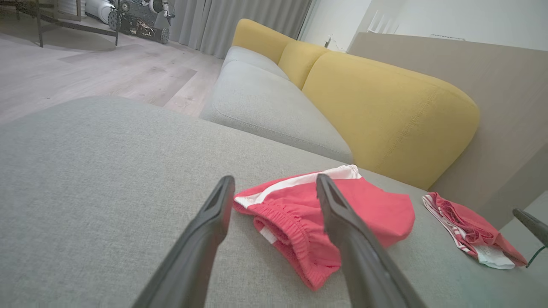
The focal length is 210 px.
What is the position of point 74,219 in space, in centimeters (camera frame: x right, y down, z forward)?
(-18.0, 5.0, 18.1)

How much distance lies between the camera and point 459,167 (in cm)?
75.7

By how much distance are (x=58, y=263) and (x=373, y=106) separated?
0.920 metres

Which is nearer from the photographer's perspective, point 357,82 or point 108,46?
point 357,82

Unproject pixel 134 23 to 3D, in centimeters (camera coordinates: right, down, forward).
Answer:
(-169.4, -170.3, 244.4)

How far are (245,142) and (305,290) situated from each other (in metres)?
0.287

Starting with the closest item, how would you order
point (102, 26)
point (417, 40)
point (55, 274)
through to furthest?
point (55, 274), point (417, 40), point (102, 26)

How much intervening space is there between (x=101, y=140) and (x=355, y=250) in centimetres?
34.1

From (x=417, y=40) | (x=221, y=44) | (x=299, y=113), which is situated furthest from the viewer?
(x=221, y=44)

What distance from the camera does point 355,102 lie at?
93.7cm

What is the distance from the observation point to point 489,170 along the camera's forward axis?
670 mm

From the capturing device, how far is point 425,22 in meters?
1.381

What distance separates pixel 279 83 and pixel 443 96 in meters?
0.804

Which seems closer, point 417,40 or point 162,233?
point 162,233

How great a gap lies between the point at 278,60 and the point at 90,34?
1970 millimetres

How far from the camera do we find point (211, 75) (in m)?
2.293

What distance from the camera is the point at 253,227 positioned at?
0.804ft

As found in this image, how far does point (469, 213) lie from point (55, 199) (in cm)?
69.2

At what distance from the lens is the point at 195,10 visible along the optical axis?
9.867 feet

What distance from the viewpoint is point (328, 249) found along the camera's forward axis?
8.05 inches

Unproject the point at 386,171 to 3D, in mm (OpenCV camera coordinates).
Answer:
(403, 30, 747)

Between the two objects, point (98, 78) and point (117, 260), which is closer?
point (117, 260)

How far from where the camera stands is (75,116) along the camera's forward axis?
0.307m
